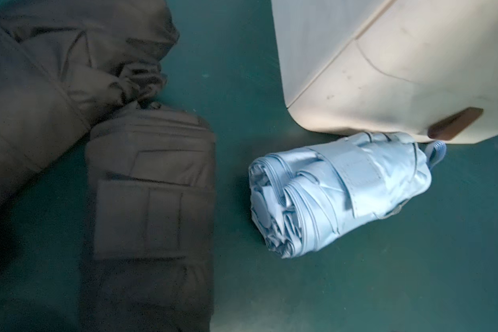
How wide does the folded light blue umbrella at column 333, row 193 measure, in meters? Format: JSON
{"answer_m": 0.053}
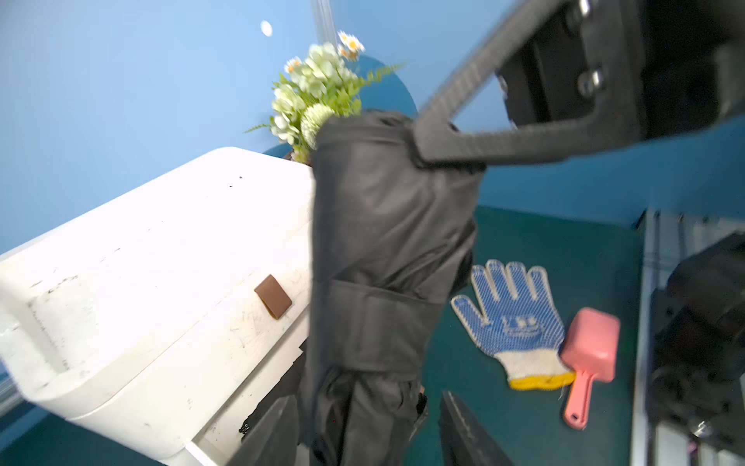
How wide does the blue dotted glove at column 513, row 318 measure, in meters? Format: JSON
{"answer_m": 0.126}
